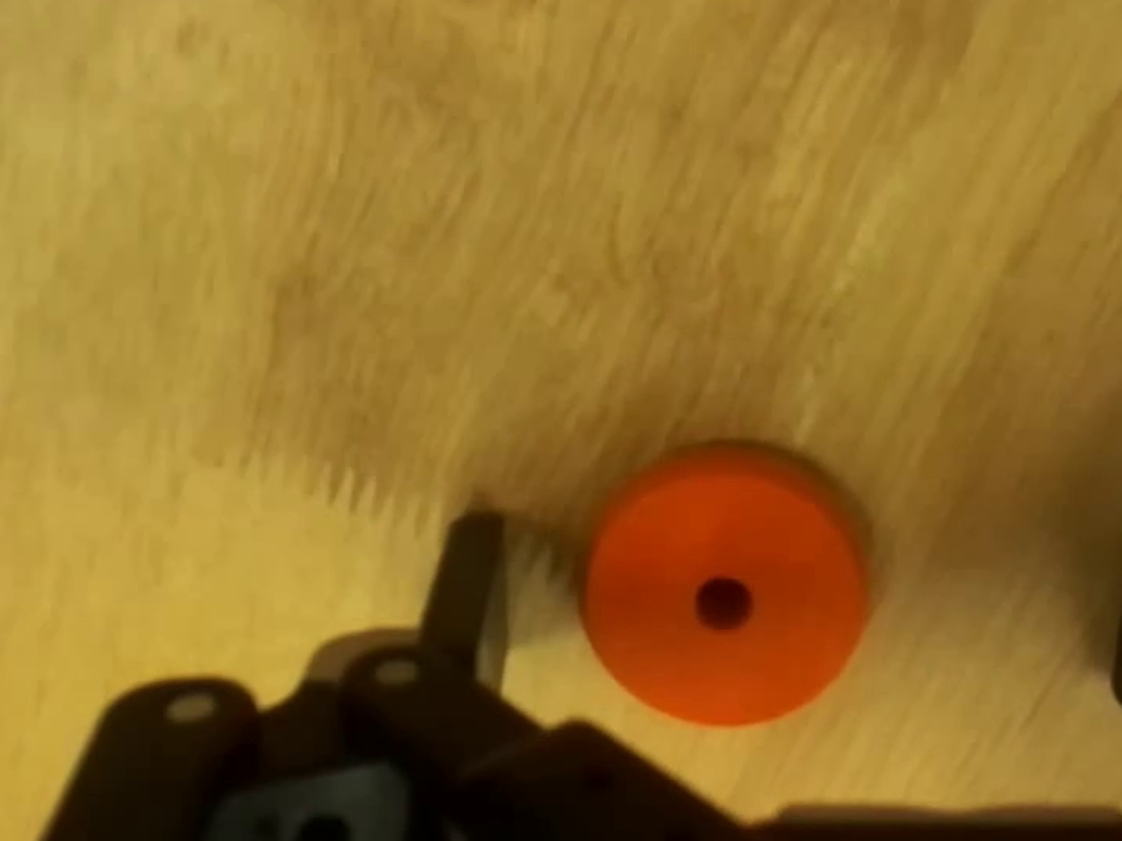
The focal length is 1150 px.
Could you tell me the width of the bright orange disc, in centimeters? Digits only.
3.5
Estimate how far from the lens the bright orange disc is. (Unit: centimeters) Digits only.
14.8
